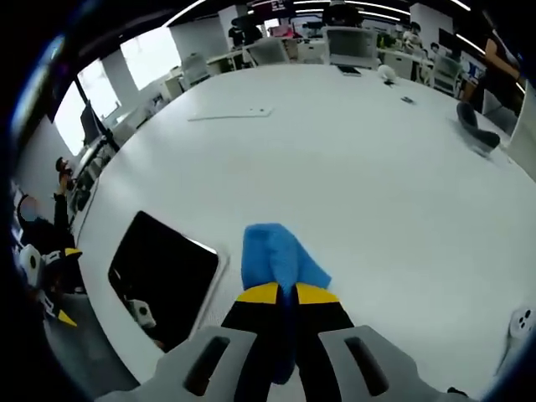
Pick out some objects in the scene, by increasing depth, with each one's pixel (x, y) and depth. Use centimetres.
- white round object: [384, 71], 45.5 cm
- black smartphone: [347, 70], 52.6 cm
- gray office chair: [194, 67], 244.3 cm

